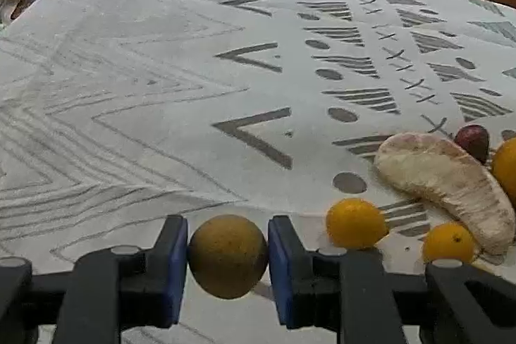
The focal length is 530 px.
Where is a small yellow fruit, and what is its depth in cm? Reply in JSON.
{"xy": [354, 223], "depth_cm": 22.2}
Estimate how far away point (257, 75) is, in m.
0.329
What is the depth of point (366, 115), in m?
0.306
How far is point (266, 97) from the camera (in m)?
0.308
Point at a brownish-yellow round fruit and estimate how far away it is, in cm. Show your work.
Pixel: (225, 248)
Opposite edges: (228, 215), (228, 299)
Apparent size = 299 - 215 = 84 px
Physical size: about 2.2 cm
Depth = focal length * physical size / apparent size = 530 * 2.2 / 84 = 13.9 cm
